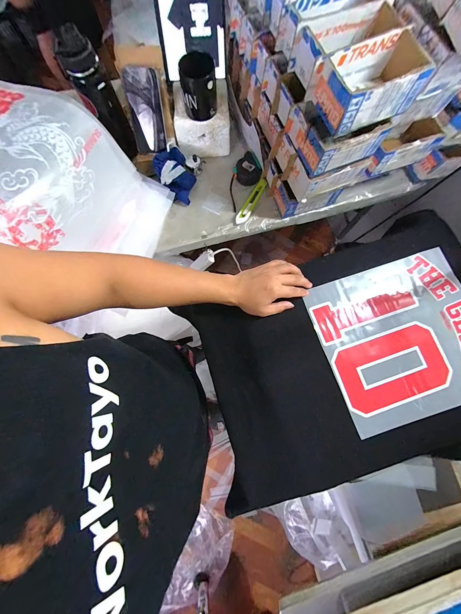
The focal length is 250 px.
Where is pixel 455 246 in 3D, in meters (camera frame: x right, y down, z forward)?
(0.502, -0.136, 0.554)

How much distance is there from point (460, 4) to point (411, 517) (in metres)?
0.935

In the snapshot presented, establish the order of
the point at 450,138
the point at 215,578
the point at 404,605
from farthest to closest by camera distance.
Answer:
the point at 215,578 → the point at 450,138 → the point at 404,605

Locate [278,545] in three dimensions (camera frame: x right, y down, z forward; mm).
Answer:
(238, 1185, 1232)

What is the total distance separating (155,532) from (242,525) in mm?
1427

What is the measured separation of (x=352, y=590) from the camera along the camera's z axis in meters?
0.420

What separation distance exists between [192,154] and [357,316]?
650 millimetres

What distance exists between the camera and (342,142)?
474 mm

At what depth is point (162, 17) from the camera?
0.616 m

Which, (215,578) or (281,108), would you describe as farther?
(215,578)

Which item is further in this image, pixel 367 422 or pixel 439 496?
pixel 439 496

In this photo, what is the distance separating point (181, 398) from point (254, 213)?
553 millimetres

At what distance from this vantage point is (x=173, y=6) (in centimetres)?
62.3

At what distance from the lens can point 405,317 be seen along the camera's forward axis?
20.03 inches

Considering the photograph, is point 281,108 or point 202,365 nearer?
point 281,108

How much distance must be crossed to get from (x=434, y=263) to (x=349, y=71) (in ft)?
1.355

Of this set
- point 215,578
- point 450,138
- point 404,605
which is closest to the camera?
point 404,605

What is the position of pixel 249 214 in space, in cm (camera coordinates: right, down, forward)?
(5.5, -26.3, 70.8)

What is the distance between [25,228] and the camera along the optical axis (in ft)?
1.557

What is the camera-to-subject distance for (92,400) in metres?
0.209

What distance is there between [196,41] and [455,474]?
1.207 m

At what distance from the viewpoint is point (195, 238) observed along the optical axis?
69.5 centimetres

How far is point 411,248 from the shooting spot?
0.538m
